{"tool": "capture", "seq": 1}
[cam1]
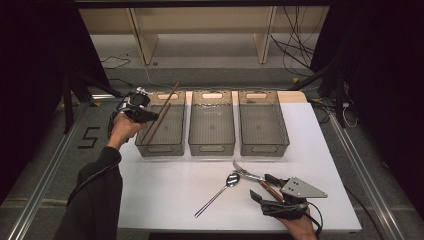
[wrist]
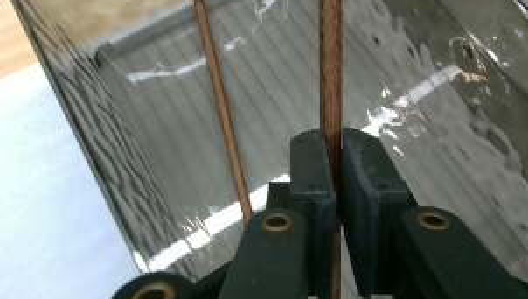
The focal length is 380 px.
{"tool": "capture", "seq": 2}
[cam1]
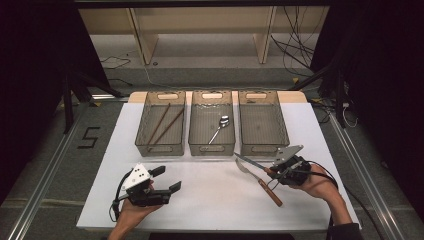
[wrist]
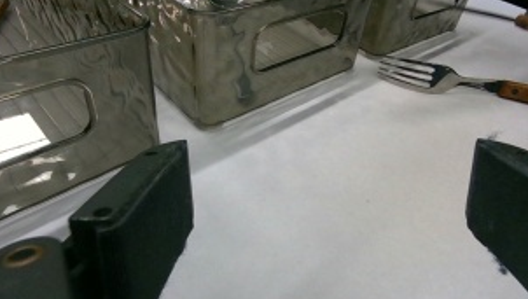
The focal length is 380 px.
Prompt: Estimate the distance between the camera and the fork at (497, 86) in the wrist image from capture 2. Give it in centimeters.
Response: It's about 29.5 centimeters away.

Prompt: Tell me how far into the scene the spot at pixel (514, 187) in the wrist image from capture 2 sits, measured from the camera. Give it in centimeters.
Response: About 7.5 centimeters from the camera.

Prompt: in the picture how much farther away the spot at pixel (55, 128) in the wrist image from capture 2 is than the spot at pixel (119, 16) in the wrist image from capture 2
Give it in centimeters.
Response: by 2.9 centimeters

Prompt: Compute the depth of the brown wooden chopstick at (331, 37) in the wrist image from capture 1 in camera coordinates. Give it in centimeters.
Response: That's 8.8 centimeters.

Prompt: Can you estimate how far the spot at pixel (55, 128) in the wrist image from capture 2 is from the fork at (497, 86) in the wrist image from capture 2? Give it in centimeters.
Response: Looks like 32.1 centimeters.

